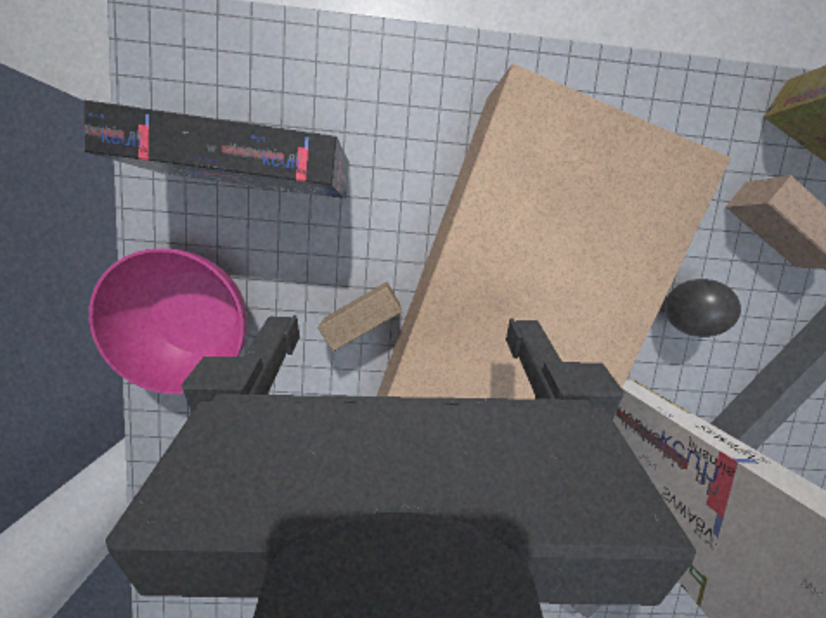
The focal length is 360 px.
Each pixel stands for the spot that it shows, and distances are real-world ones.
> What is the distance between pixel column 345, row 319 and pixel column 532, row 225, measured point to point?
12 cm
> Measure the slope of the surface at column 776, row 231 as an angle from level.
90°
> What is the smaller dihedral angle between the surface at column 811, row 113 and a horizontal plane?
90°
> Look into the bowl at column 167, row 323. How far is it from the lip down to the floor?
3 cm
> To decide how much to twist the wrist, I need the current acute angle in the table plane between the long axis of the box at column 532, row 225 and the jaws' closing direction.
71°
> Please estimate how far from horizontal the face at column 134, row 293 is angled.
54°
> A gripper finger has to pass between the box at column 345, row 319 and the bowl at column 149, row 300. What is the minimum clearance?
4 cm
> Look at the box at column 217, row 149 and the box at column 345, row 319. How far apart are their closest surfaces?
6 cm
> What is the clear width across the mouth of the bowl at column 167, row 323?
9 cm
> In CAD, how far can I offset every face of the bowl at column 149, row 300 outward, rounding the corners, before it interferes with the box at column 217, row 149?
4 cm
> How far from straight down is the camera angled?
12°
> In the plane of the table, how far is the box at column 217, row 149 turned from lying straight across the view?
8°
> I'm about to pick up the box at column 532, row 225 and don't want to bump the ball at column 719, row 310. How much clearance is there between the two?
3 cm
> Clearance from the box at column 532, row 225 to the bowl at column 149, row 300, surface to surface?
9 cm
